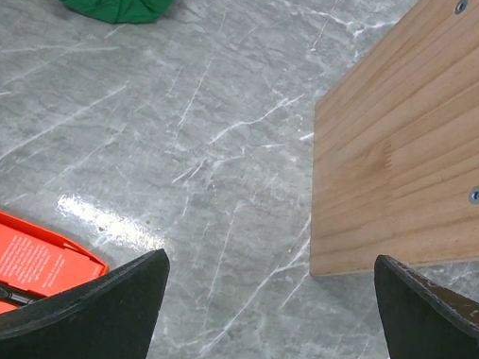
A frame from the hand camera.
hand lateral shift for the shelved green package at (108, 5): Left by 15.9 centimetres.
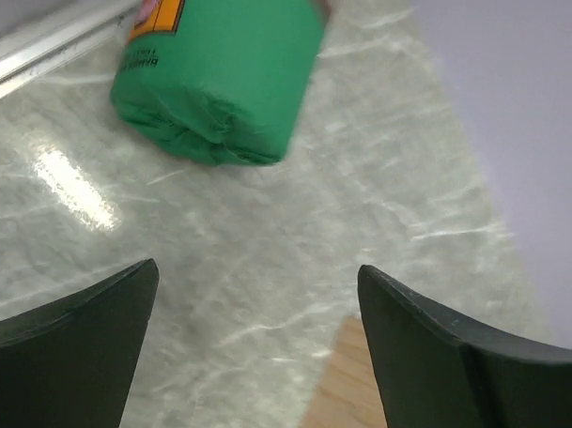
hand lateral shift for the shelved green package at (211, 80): Left by 2.5 centimetres.
